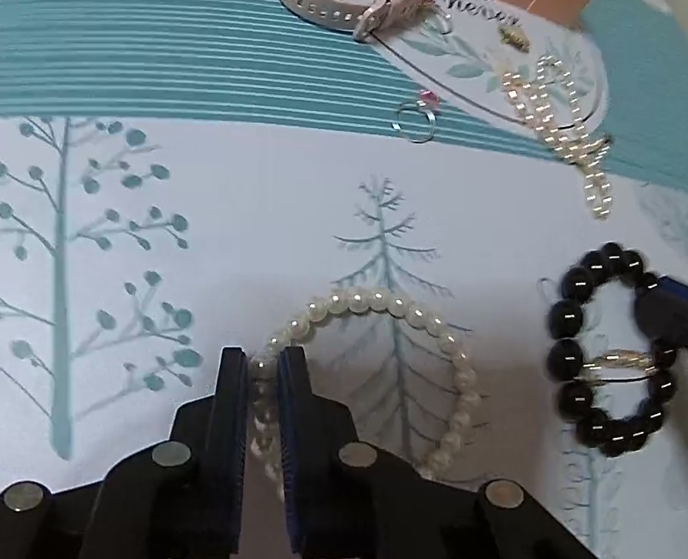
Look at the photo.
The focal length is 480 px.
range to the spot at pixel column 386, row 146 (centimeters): 16.9
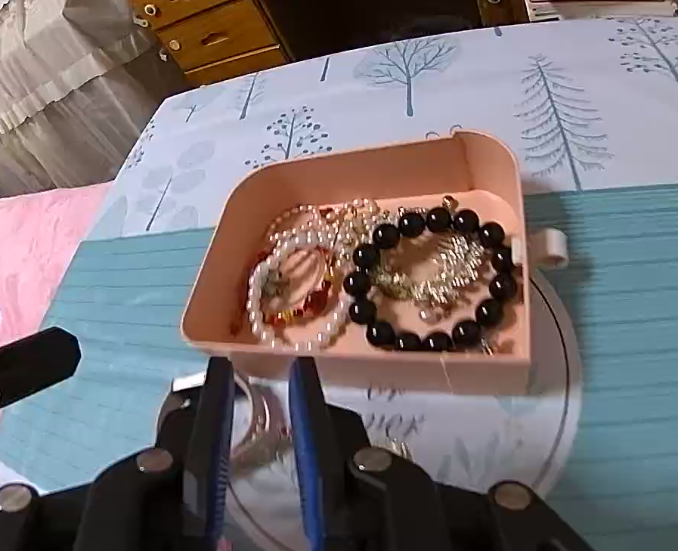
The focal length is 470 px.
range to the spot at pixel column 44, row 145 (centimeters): 135.0
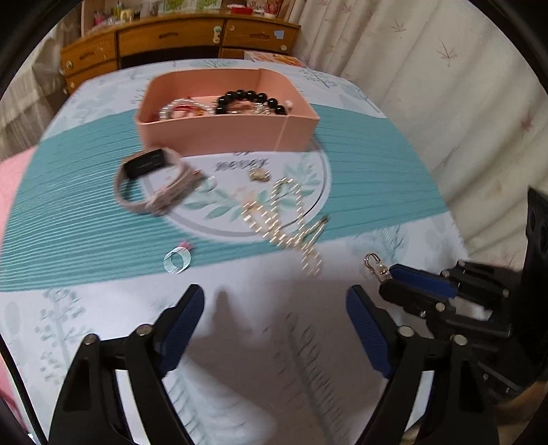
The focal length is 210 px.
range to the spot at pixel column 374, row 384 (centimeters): 13.1
